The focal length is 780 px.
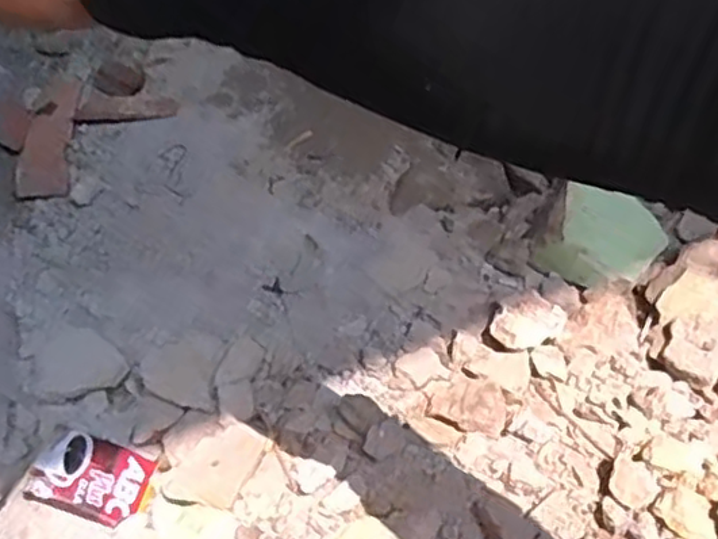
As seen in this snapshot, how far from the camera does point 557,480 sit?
68.3cm

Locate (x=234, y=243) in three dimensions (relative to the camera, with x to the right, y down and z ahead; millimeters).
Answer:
(-136, -29, 862)

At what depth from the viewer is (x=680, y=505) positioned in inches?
25.54

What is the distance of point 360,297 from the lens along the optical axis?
828 millimetres

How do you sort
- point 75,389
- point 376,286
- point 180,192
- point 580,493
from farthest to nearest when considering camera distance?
1. point 180,192
2. point 376,286
3. point 75,389
4. point 580,493

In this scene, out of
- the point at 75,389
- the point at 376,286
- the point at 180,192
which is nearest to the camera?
the point at 75,389

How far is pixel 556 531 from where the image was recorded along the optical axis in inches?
25.56

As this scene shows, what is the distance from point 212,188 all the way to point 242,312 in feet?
0.586

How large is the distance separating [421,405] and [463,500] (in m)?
0.111

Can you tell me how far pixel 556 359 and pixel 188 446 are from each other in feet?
1.213

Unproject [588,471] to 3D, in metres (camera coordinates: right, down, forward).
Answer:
(0.206, 0.181, 0.689)

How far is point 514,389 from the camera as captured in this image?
75.7cm

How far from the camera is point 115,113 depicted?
0.992 m

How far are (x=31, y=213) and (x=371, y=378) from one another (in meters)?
0.438

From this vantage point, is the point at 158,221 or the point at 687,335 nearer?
the point at 687,335

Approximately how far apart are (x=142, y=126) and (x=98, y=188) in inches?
4.12

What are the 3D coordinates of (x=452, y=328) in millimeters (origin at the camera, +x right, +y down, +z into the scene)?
(97, 61, 806)

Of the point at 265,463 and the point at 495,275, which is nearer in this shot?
the point at 265,463

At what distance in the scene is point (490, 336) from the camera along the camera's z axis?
79.2 cm

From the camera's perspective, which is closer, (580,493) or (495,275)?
(580,493)

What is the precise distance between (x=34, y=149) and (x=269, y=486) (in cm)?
52.8

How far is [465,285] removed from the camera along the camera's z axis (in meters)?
0.837

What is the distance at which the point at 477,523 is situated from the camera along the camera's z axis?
657 mm
